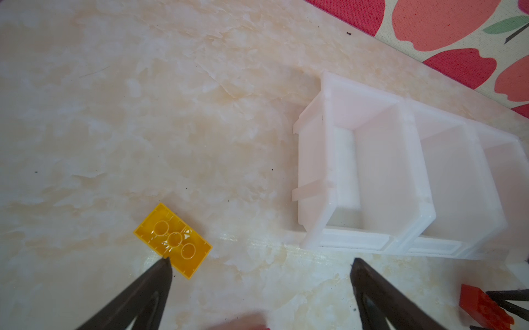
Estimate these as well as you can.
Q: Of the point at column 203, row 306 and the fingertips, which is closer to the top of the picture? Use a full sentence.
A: The fingertips are closer to the top edge than the point at column 203, row 306.
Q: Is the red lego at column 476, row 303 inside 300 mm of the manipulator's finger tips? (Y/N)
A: N
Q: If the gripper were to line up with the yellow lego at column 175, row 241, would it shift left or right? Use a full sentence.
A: With the gripper as reference, the yellow lego at column 175, row 241 sits to the left.
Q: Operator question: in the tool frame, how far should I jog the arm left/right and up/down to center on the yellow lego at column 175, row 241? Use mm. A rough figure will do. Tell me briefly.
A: Move 79 mm to the left and 52 mm down.
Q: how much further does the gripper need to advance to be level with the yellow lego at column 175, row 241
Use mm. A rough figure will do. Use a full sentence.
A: The approach depth from the fingertips to the yellow lego at column 175, row 241 is about 63 mm.
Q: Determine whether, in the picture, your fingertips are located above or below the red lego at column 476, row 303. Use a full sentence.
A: In the picture, the fingertips are above the red lego at column 476, row 303.
